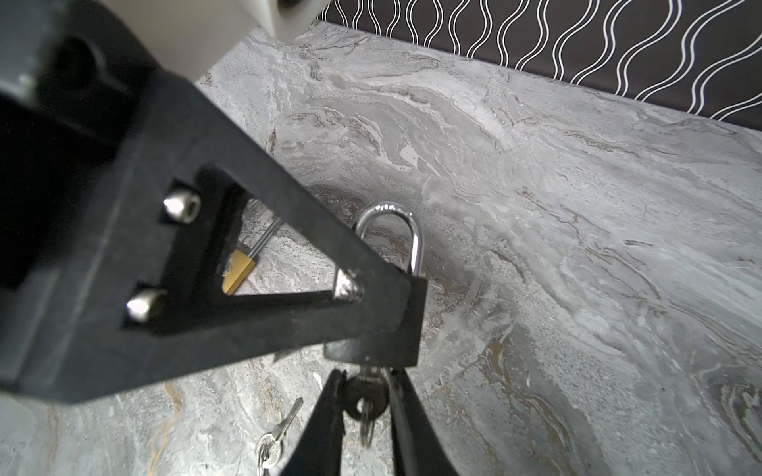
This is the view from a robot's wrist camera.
To correct an aim that landed on the key near x=365, y=396 when the brass padlock near x=237, y=272 was the target, which way in the image should it move, right or left?
Options: right | left
left

After turning the printed photo 360 degrees, which side of the key near x=365, y=396 is the brass padlock near x=237, y=272 on, left or right?
Options: left | right
left

